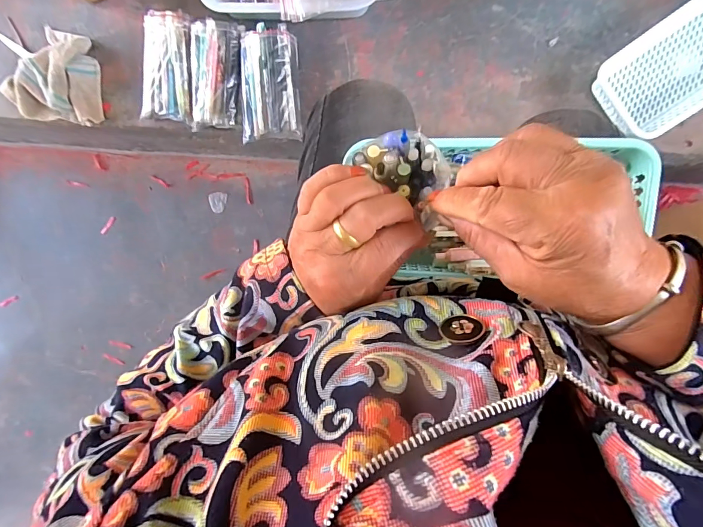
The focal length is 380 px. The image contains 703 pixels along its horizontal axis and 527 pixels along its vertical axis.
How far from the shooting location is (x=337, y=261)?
0.757 feet

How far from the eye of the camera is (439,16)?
0.65 metres

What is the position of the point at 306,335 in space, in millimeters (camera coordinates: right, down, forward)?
(-30, 46, 232)

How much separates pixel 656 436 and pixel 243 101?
2.151 feet

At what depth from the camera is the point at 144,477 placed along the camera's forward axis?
16.4 cm

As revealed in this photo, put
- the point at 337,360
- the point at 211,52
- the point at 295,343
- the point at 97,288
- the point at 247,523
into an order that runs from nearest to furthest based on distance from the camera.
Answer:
the point at 247,523 → the point at 337,360 → the point at 295,343 → the point at 211,52 → the point at 97,288

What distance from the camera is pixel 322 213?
225 mm

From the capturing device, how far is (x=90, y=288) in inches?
32.68

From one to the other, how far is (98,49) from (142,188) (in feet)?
0.92

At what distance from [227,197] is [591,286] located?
0.78 m

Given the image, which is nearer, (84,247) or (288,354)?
(288,354)

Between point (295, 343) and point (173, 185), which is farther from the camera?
point (173, 185)

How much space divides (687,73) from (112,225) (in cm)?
110.4

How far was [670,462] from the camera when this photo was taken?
12.7 centimetres

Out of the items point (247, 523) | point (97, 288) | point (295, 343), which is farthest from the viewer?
point (97, 288)

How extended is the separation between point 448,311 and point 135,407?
24.0cm

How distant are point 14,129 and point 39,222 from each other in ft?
0.75

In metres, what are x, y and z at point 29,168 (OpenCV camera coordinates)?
(-0.780, -0.225, 0.858)

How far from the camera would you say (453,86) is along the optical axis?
0.65 m

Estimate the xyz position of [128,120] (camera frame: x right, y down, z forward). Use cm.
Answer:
(-40.5, -25.5, 66.3)

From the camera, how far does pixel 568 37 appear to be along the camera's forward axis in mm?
642

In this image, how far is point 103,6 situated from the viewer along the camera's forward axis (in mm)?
661

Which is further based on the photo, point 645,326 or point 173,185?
point 173,185
